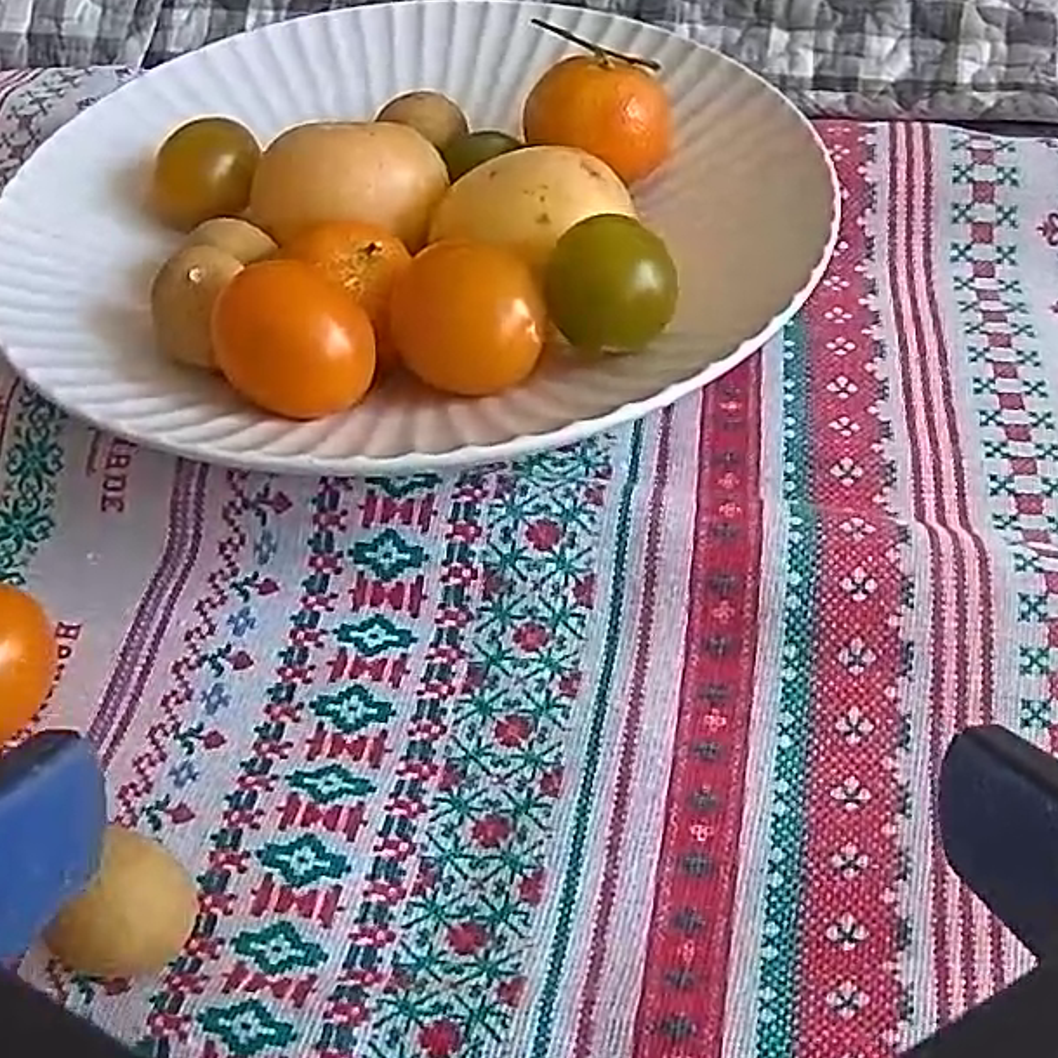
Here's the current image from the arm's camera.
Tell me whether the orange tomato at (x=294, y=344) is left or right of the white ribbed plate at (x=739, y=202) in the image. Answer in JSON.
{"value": "left"}

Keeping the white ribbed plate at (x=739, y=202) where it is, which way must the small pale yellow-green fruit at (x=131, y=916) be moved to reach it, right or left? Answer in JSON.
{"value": "right"}

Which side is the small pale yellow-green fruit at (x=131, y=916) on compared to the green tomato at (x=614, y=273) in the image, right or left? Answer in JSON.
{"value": "left"}

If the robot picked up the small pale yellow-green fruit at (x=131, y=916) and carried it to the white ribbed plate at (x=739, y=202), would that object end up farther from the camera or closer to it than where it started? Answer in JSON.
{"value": "farther"}

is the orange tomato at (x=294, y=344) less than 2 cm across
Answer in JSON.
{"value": false}

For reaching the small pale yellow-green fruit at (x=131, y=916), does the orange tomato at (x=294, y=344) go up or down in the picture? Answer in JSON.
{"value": "down"}

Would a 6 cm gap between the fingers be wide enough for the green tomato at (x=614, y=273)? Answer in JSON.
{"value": true}

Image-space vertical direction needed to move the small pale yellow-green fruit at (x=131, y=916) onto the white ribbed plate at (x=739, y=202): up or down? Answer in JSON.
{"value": "up"}

